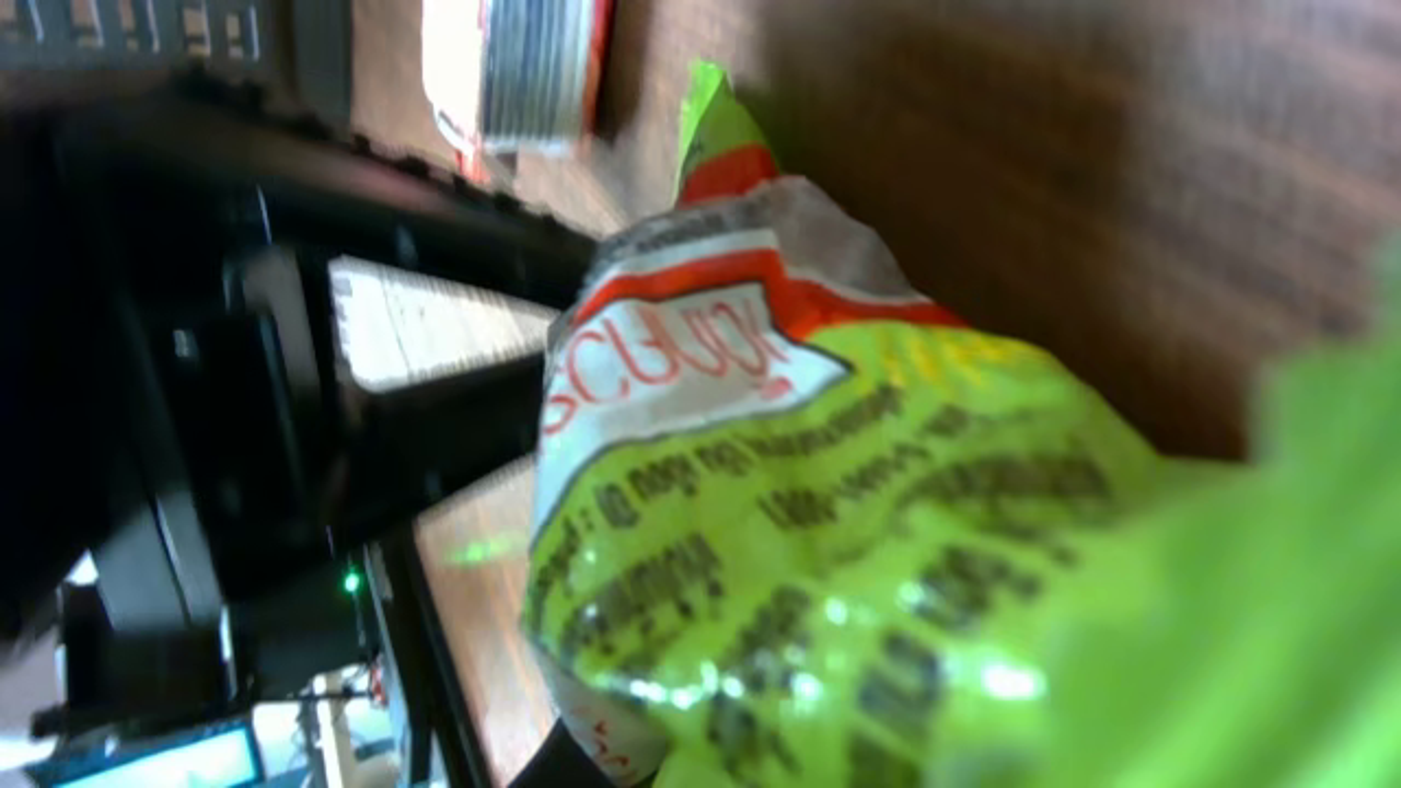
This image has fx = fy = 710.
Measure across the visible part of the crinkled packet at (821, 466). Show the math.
Actual size ≈ 5.2 cm
Opposite edges: (582, 743), (952, 315)
Apparent size = √((952 − 582)² + (743 − 315)²) = 566 px
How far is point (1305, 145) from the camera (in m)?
0.054
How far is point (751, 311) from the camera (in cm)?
7.0
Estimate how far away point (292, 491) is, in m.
0.098
